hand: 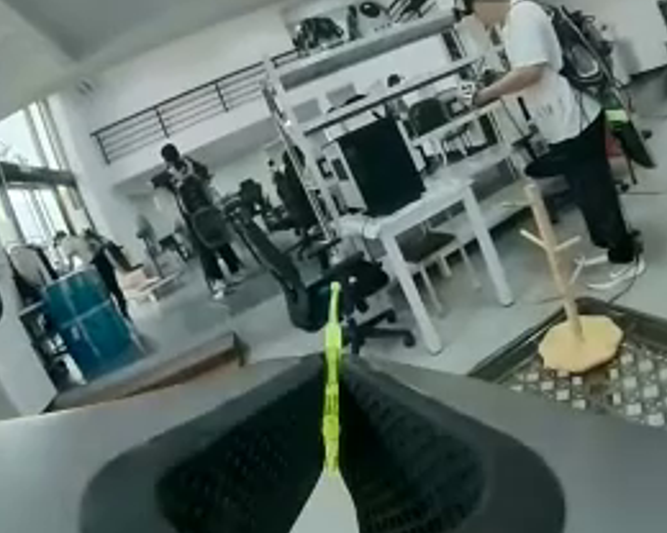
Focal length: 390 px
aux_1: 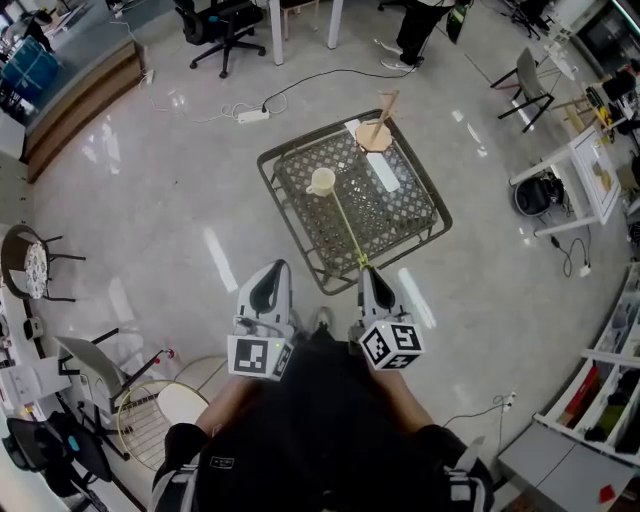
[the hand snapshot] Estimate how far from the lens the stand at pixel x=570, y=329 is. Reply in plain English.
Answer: The stand at pixel x=570, y=329 sits about 0.73 meters away.
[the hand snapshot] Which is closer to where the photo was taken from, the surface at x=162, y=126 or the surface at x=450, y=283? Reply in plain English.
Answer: The closer one is the surface at x=450, y=283.
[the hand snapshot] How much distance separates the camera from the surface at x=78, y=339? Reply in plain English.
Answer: Depth: 3.62 meters.
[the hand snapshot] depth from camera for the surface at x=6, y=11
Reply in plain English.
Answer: Looks like 1.47 meters.
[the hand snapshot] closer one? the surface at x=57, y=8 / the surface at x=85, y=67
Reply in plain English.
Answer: The surface at x=57, y=8 is the nearer one.
